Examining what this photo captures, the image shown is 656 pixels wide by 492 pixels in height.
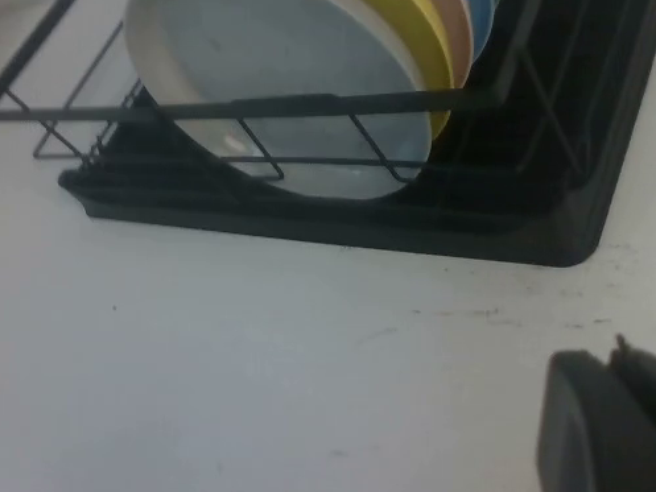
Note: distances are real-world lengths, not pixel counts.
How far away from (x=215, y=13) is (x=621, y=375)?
0.37 meters

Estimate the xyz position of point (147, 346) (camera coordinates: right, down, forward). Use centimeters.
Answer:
(-12.8, 7.1, 55.9)

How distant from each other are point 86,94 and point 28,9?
12.75 inches

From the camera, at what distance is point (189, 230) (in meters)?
0.61

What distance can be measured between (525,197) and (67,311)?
377 mm

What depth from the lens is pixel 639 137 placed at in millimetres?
467

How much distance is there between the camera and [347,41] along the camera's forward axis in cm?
40.8

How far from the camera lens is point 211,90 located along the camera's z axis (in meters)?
0.48

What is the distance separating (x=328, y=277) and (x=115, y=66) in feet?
1.46

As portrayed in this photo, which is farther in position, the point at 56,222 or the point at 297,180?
the point at 56,222

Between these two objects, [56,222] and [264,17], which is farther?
[56,222]

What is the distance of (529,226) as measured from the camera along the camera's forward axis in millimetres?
423

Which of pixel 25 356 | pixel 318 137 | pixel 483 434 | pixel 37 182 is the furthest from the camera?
pixel 37 182

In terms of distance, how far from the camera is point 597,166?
43.8 centimetres

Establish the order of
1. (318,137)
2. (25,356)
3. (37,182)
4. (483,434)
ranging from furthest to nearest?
(37,182)
(25,356)
(318,137)
(483,434)

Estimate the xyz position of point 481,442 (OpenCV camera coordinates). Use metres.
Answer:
(0.076, 0.098, 0.400)

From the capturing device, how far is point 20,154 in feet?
2.73

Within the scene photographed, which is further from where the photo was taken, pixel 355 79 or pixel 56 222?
pixel 56 222

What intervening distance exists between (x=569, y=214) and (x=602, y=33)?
13.1cm

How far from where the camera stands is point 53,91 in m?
0.87

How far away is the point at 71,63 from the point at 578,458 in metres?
0.89

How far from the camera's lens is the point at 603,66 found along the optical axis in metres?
0.46

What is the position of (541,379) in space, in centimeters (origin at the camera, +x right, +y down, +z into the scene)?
(10.7, 6.7, 40.5)
